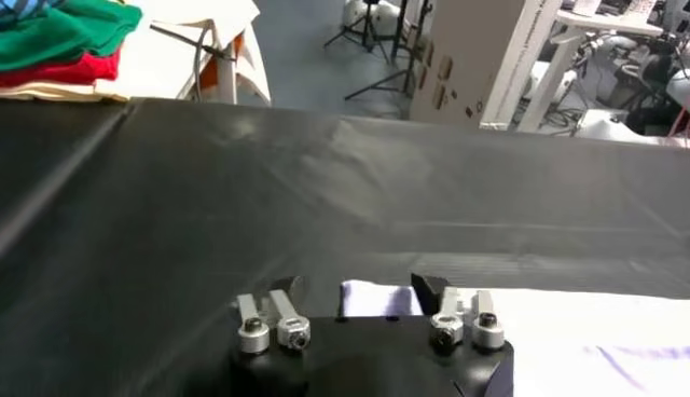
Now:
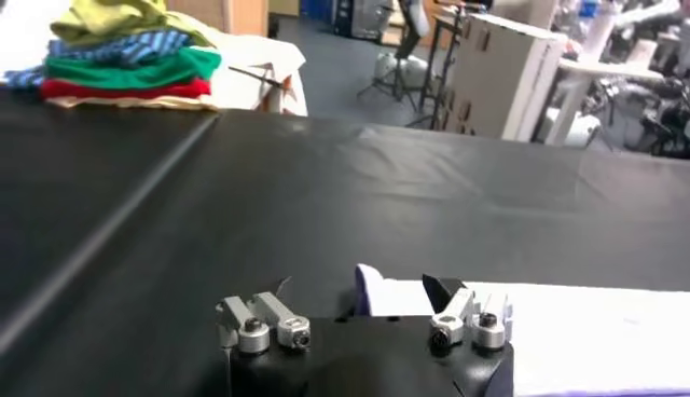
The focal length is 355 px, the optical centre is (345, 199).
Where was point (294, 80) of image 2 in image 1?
[248, 37]
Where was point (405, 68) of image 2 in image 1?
[376, 14]
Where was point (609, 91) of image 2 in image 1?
[593, 43]
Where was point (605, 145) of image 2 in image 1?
[579, 99]
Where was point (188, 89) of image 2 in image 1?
[72, 71]
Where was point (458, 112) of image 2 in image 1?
[438, 70]
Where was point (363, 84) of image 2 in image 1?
[331, 33]
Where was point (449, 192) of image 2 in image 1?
[468, 235]
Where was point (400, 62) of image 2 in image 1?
[370, 7]
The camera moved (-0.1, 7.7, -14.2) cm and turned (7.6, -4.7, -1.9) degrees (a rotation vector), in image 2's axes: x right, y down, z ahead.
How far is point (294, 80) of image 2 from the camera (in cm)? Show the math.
In image 1: (248, 37)
Lens distortion: small
With the camera's turn undone = (248, 37) rotated by (-7.6, 4.7, 1.9) degrees = (287, 91)
Parallax in y = 91 - 80 = 11 px
Pixels from centre = 91 - 199 = -108 px
Depth = (focal length * move down - pixels from centre * move ahead) / parallax = (355 * 7.7 - (-108) * (-14.2)) / 11 = (2733.5 - 1533.6) / 11 = 1199.9 / 11 = 109.1 cm
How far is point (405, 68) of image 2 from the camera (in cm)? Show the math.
In image 1: (376, 14)
Lens distortion: small
With the camera's turn undone = (376, 14) rotated by (-7.6, 4.7, 1.9) degrees = (408, 70)
Parallax in x = 408 - 405 = 3 px, too small to triangulate
Depth by eye ~ 348.4 cm
